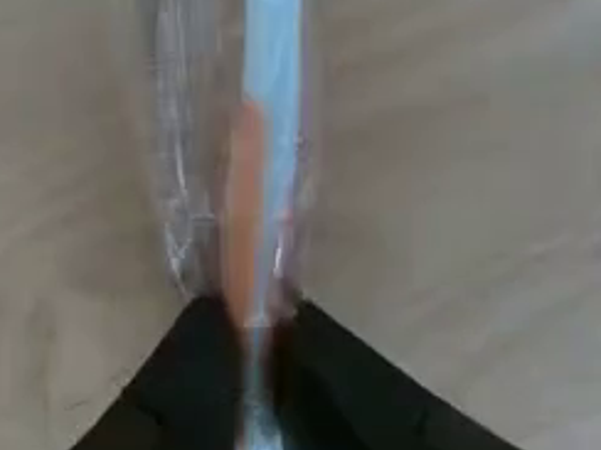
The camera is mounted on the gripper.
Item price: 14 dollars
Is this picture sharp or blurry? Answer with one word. Blurry
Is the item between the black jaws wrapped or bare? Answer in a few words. wrapped in clear plastic
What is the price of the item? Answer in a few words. 14 dollars
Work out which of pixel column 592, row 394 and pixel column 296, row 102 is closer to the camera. pixel column 296, row 102
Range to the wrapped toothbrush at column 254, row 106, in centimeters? 9.6
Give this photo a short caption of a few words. Slim blue and orange item in a gripper
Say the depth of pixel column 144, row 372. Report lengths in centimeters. 8.2
